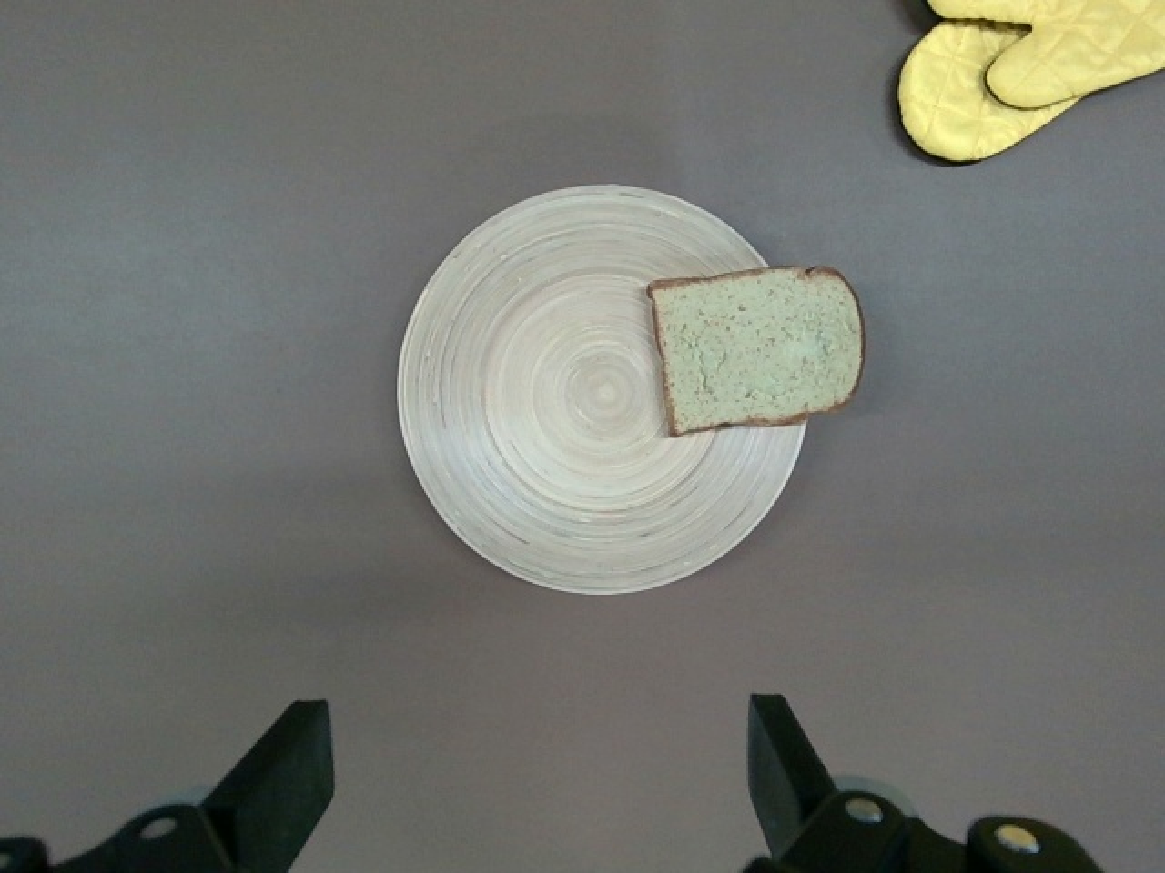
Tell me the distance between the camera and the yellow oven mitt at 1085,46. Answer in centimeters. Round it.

Approx. 48 cm

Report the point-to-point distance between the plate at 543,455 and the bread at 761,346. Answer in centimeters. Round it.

Approx. 18 cm

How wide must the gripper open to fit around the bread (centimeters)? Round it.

Approx. 14 cm

